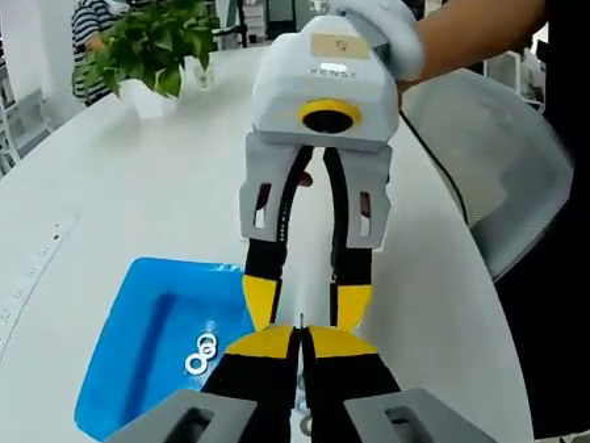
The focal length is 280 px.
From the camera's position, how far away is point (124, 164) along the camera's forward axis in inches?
18.16

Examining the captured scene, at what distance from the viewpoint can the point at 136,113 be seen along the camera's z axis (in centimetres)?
69.3

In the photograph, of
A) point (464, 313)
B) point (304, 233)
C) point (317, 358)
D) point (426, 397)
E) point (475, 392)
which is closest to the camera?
point (426, 397)

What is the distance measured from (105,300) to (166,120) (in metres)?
0.516

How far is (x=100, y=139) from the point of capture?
0.576m

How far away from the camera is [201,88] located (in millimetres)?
774

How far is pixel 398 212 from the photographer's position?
334 millimetres

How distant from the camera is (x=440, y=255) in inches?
10.97

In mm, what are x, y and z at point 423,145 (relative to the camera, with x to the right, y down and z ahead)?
(245, -141, 472)

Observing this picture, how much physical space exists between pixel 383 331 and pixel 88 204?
1.536 ft

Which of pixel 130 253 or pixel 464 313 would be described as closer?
pixel 464 313

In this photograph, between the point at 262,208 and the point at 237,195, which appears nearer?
the point at 262,208

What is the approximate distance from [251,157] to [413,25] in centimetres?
11.7

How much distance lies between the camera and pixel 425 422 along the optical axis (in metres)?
0.047

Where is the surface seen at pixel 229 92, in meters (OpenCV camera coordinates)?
(-0.196, -0.377, 0.739)

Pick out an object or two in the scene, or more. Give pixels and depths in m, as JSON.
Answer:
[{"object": "container", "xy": [142, 338], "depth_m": 0.210}]

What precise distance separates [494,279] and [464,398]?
0.488ft

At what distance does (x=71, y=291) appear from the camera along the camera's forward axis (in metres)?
0.250
